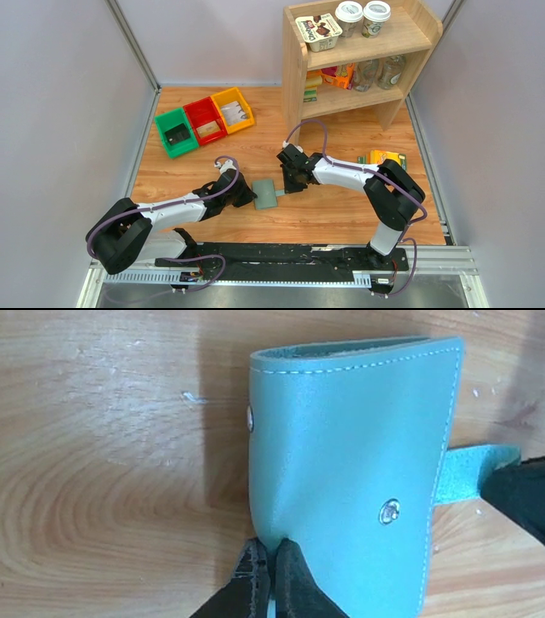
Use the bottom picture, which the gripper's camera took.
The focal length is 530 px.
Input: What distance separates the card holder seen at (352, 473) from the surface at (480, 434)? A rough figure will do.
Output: The card holder seen at (352, 473) and the surface at (480, 434) are 87 mm apart.
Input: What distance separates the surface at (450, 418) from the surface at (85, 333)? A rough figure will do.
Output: The surface at (450, 418) and the surface at (85, 333) are 113 mm apart.
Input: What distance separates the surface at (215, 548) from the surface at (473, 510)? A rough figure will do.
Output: The surface at (215, 548) and the surface at (473, 510) are 123 mm apart.
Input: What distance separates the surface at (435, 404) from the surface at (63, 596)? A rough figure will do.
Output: The surface at (435, 404) and the surface at (63, 596) are 120 mm apart.
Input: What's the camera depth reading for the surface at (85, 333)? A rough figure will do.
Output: The range from the camera to the surface at (85, 333) is 120 mm.
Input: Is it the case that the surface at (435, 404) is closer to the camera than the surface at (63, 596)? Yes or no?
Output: No
